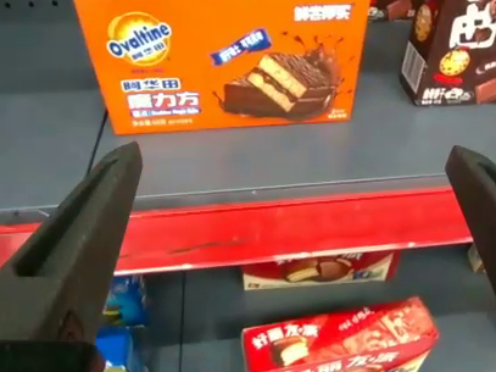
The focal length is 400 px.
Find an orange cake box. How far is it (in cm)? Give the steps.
Pixel: (226, 48)
Edge pixels: (89, 54), (361, 46)
Size in pixels = √((361 - 89)² + (54 - 46)²) = 272 px
True size ≈ 16.5 cm
Depth = focal length × true size / size in pixels = 400 × 16.5 / 272 = 24.3 cm
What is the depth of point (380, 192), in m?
0.25
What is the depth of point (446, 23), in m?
0.27
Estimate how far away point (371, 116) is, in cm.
30.5
